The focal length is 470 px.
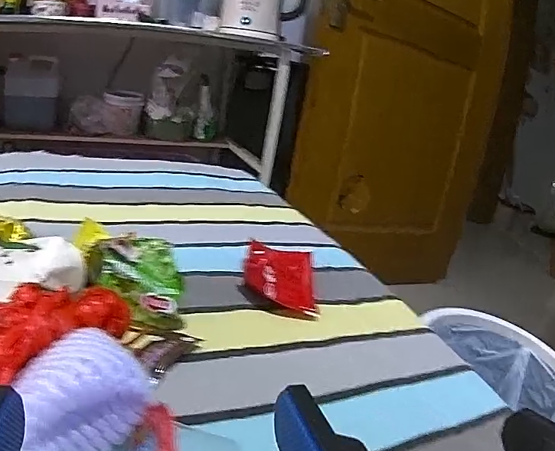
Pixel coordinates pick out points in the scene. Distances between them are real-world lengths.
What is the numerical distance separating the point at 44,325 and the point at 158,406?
7.4 cm

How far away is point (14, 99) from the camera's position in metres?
1.138

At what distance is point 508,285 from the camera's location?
2.104 m

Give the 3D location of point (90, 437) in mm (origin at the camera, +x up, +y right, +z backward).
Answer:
(-89, -75, -170)

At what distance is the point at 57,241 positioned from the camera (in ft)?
0.988

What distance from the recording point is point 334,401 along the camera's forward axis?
0.276 meters

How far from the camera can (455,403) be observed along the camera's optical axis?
30.2cm

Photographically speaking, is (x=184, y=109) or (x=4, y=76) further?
(x=184, y=109)

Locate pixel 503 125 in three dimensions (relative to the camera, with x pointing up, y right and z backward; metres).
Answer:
(0.686, 1.567, -2.891)

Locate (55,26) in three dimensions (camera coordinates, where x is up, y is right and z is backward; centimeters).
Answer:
(47.6, -48.0, -93.0)

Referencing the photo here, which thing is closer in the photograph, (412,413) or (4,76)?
(412,413)

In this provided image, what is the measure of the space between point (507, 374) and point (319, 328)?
1.129ft

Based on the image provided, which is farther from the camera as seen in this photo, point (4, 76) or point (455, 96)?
point (455, 96)

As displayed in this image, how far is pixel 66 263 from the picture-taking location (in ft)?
0.927

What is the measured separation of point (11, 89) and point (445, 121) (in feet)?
4.560

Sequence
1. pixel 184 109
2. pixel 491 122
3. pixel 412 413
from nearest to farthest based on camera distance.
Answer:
pixel 412 413
pixel 184 109
pixel 491 122

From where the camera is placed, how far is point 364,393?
290mm

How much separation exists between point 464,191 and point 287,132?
78.9cm

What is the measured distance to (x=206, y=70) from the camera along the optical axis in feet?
4.786

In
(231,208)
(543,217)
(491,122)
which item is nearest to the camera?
(231,208)

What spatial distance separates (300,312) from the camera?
366 mm

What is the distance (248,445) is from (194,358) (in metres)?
0.074

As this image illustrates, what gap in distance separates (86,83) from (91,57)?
8.4cm
